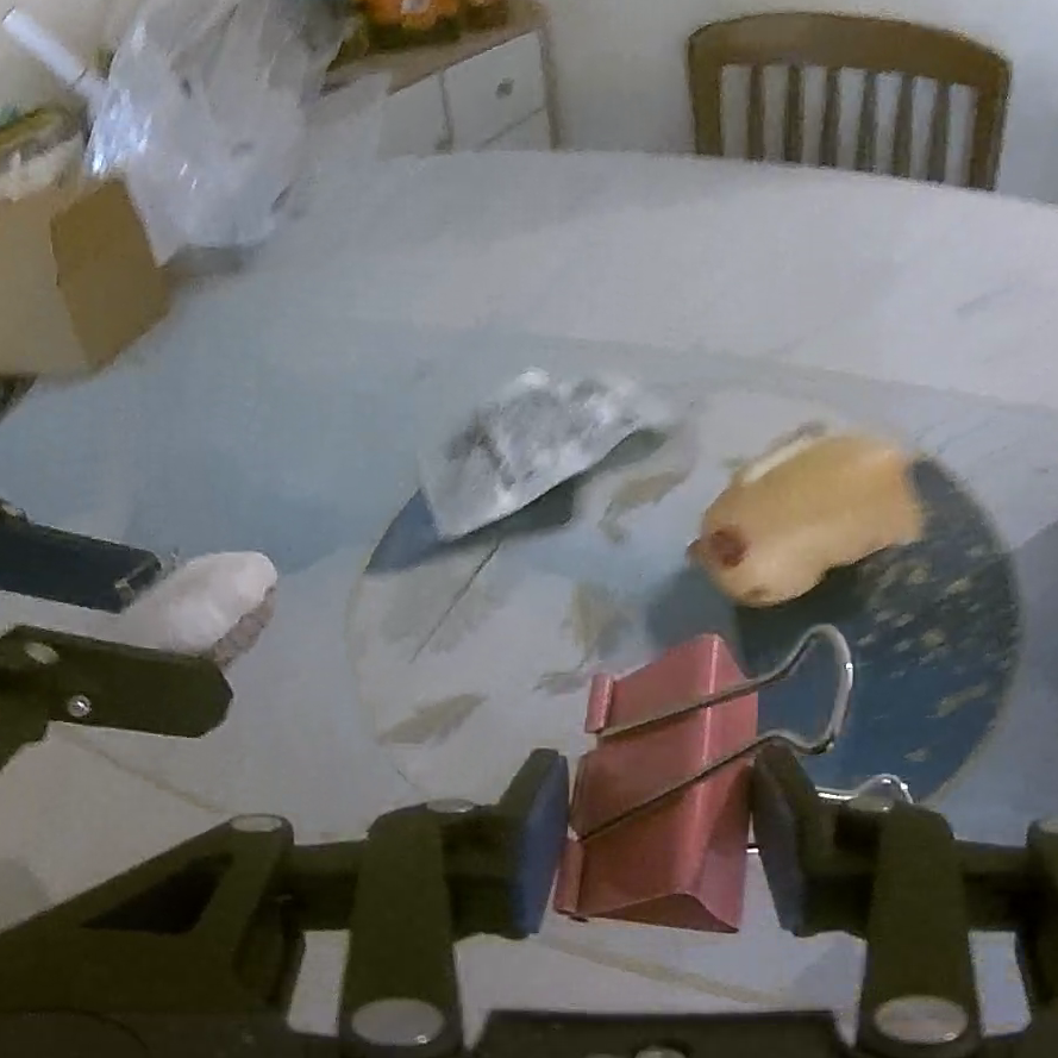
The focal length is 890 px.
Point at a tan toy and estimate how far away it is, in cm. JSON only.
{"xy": [824, 501], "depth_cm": 28.9}
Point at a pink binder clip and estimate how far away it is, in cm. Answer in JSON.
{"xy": [658, 813], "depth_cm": 13.0}
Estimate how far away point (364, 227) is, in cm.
60.6
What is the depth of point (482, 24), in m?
1.134
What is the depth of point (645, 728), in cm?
14.4
